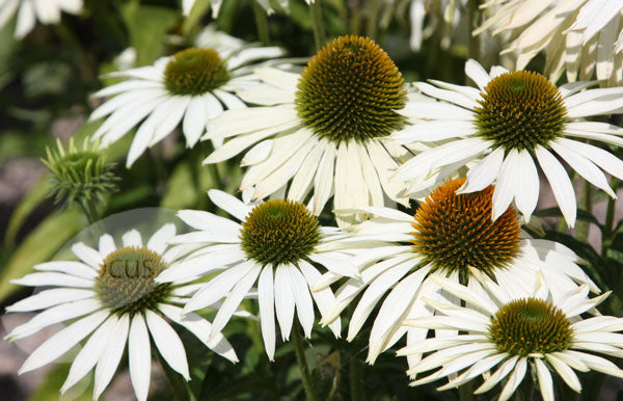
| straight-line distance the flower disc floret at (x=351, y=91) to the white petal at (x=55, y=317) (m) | 0.125 |
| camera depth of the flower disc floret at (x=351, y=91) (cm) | 36.2 |
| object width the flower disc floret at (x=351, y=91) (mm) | 36 |
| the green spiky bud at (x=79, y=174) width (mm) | 29 |
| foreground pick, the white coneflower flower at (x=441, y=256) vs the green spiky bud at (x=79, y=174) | white coneflower flower |
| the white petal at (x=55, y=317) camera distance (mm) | 338 |
